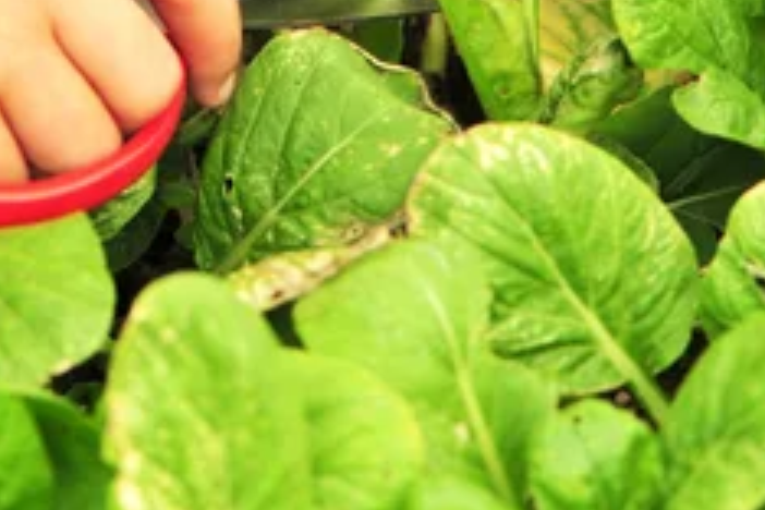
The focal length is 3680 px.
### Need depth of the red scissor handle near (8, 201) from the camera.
88.9 cm

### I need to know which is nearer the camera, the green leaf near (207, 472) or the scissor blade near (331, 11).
the green leaf

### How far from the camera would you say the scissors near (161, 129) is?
90.9 cm

